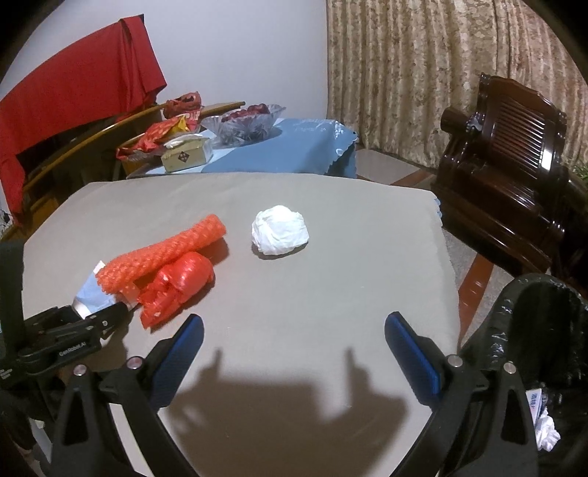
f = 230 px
Of the white crumpled paper ball @ column 280, row 235 and the blue-clothed table @ column 294, row 146, which lies nearer to the camera? Answer: white crumpled paper ball
Of the spot at column 440, row 268 and the spot at column 459, row 257, which lies nearer to the camera? Answer: spot at column 440, row 268
Of the red bag @ column 176, row 288 and the tissue box @ column 186, row 157, which lies nearer to the camera? Answer: red bag
Of the spot at column 172, row 95 and the spot at column 230, row 252, which lies nearer to the camera? Answer: spot at column 230, row 252
Of the spot at column 305, row 91 and the spot at column 225, row 86, which lies nearer to the camera? Answer: spot at column 225, row 86
What is the depth value of the spot at column 174, row 275 in centimetres? Answer: 18.1
how far the white crumpled paper ball @ column 280, row 235 from the tissue box @ column 186, row 157
In centimetres, please. Answer: 40.6
